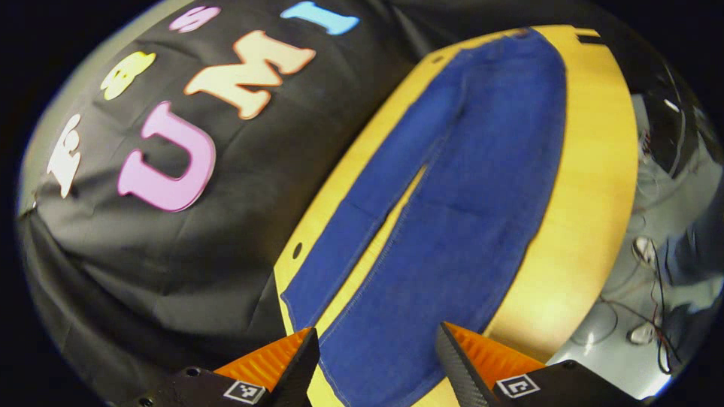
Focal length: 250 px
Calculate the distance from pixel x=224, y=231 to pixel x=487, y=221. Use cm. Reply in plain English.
Best guess: 66.6 cm.
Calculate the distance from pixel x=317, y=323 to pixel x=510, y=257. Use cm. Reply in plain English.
Best guess: 33.0 cm.
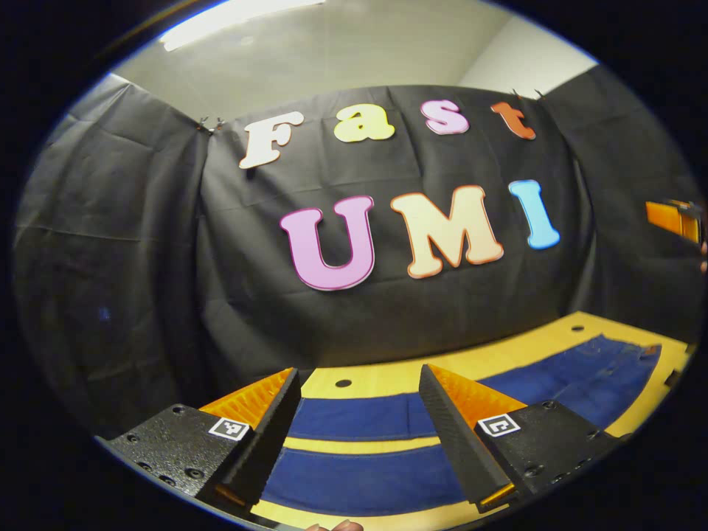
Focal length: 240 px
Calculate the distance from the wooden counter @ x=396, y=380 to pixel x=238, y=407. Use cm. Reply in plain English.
Best guess: 61.2 cm.
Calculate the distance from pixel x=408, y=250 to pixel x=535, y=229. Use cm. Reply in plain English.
Best guess: 46.5 cm.
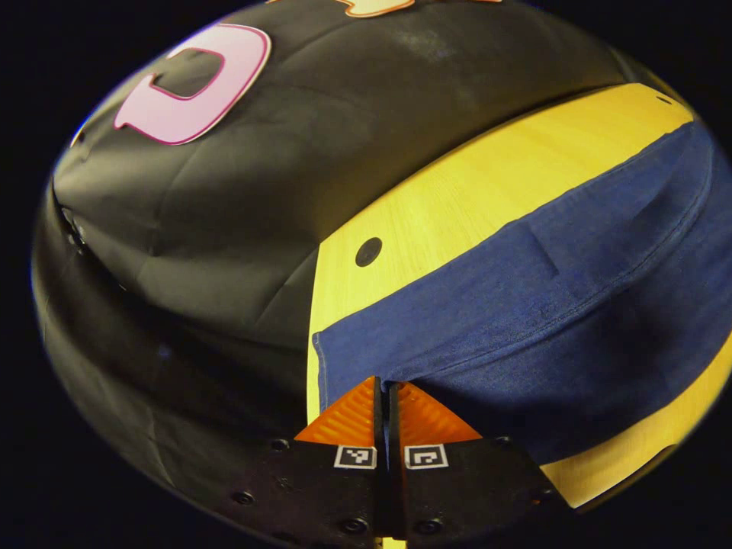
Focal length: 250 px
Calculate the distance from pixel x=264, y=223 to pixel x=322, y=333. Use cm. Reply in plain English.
Best guess: 26.0 cm.
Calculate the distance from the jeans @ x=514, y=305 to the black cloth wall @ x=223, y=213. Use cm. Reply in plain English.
Best guess: 46.0 cm.
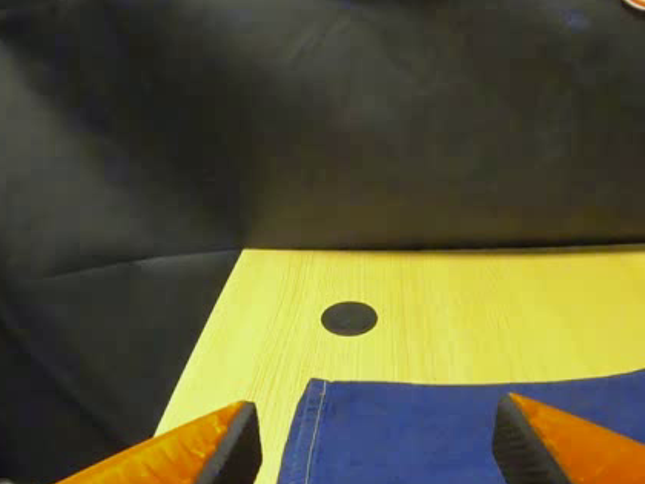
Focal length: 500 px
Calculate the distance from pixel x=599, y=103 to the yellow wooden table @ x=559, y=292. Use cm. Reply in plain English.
Best guess: 21.9 cm.
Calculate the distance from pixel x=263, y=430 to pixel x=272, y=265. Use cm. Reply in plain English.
Best guess: 25.3 cm.
